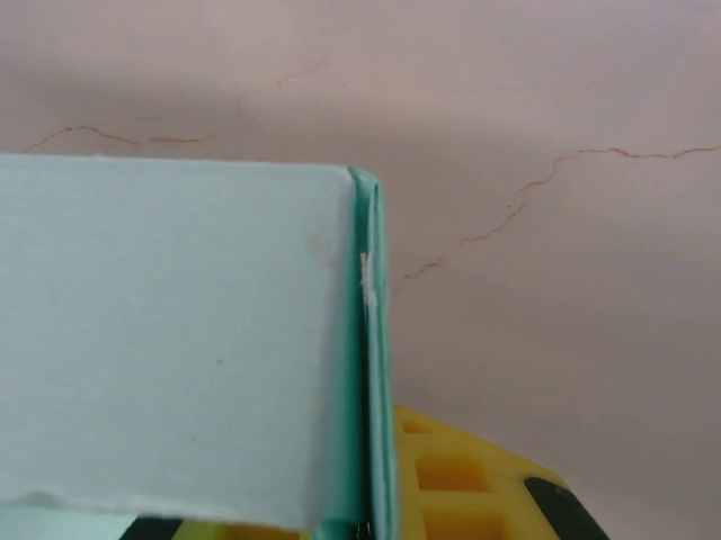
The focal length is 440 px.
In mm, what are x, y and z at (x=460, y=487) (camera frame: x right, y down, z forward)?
(17, 36, 72)

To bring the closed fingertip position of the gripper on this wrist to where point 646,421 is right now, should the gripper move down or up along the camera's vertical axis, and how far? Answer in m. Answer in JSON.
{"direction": "down", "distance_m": 0.021}

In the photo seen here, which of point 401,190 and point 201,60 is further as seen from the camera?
point 201,60

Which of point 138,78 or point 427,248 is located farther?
point 138,78

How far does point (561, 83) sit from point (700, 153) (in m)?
0.065

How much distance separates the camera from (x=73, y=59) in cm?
22.8

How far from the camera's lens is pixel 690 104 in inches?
7.65

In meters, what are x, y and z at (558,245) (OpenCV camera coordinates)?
(0.081, -0.010, 0.180)

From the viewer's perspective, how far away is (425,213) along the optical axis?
188 millimetres

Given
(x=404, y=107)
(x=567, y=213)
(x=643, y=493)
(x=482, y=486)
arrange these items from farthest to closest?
1. (x=404, y=107)
2. (x=567, y=213)
3. (x=643, y=493)
4. (x=482, y=486)

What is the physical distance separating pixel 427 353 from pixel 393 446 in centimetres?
10.1

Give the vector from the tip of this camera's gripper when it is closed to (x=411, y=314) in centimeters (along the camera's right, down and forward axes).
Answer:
(2.0, -1.6, 8.2)

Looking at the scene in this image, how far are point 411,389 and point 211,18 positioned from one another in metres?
0.211

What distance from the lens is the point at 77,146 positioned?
0.211 meters

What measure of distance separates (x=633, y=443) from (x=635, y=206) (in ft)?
0.308

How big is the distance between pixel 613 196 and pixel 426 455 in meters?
0.161

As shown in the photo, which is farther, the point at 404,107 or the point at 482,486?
the point at 404,107

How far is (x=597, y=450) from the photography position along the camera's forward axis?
15.6 cm

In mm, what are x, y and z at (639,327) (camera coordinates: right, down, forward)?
(107, 22, 168)

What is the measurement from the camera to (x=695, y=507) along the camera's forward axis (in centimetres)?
14.9

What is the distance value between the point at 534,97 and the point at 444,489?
185 millimetres

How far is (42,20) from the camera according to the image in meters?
0.237

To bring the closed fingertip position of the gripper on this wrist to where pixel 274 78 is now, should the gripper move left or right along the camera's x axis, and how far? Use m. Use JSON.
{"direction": "left", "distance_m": 0.042}

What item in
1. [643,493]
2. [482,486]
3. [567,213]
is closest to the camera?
[482,486]

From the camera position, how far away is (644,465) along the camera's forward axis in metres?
0.154

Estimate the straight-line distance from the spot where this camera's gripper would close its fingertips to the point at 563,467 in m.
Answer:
0.101

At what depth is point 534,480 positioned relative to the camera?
6.2 centimetres
